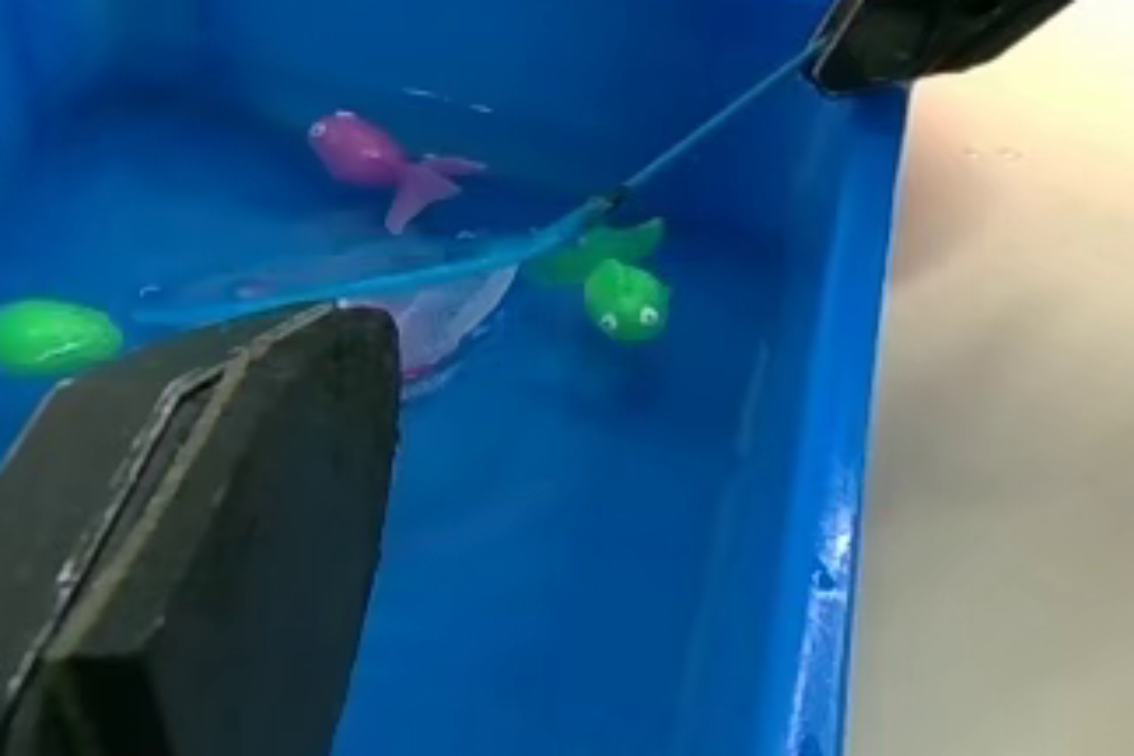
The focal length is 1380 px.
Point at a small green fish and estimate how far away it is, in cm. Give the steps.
Pixel: (628, 302)
Edges: (585, 282), (664, 321)
Size in pixels = √((664 − 585)² + (321 − 282)²) = 88 px
Real size ≈ 1.9 cm
Distance from the camera = focal length × real size / size in pixels = 1380 × 1.9 / 88 = 29.8 cm
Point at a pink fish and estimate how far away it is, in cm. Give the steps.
Pixel: (355, 145)
Edges: (345, 113), (440, 201)
Size in pixels = √((440 − 345)² + (201 − 113)²) = 129 px
Real size ≈ 3.0 cm
Distance from the camera = focal length × real size / size in pixels = 1380 × 3.0 / 129 = 32.1 cm
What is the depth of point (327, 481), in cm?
8.0
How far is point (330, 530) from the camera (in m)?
0.080
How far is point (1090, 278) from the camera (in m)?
0.379
